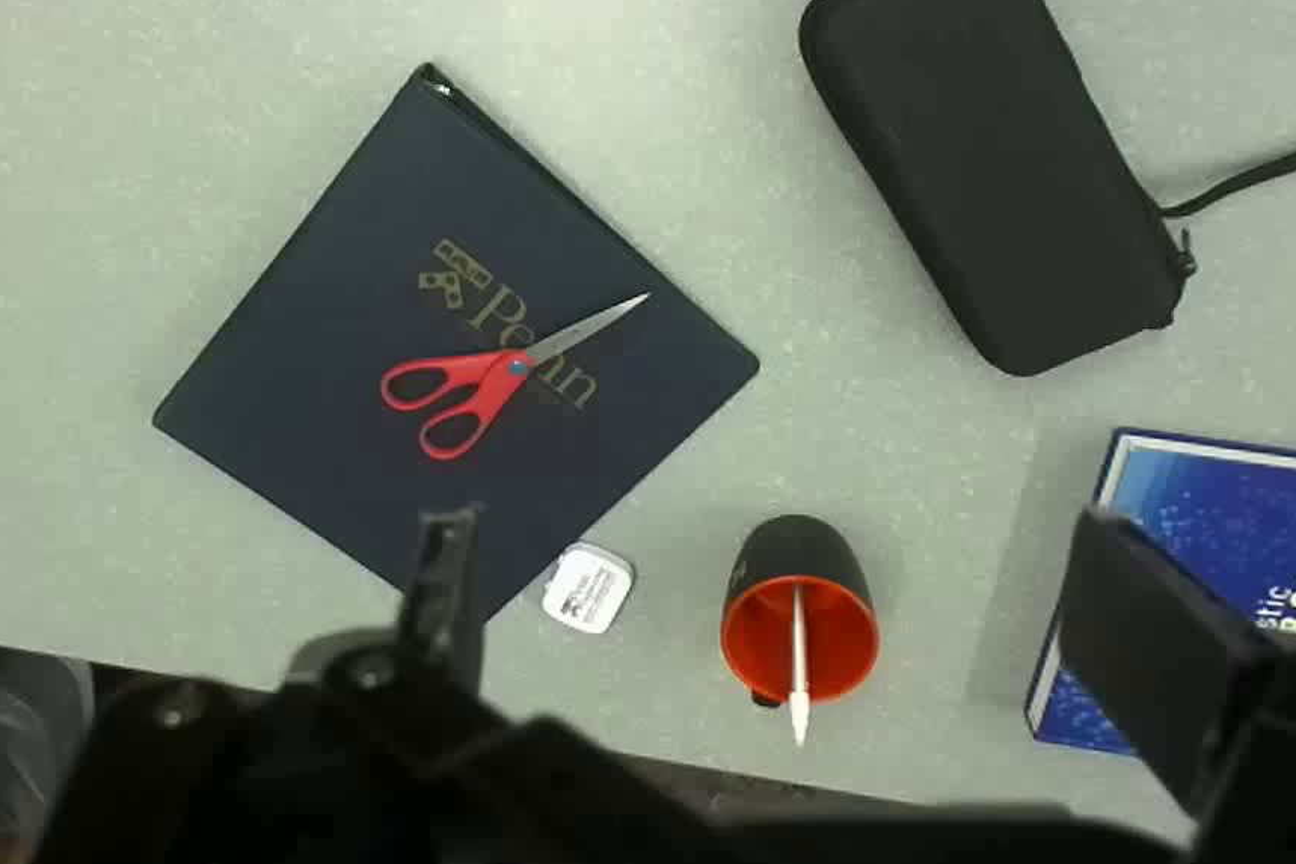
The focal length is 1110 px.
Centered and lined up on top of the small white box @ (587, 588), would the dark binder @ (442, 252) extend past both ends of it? yes
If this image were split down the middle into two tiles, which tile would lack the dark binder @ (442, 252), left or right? right
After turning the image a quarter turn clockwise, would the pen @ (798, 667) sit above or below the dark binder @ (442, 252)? below
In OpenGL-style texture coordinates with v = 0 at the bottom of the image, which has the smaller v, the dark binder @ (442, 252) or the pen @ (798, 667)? the pen
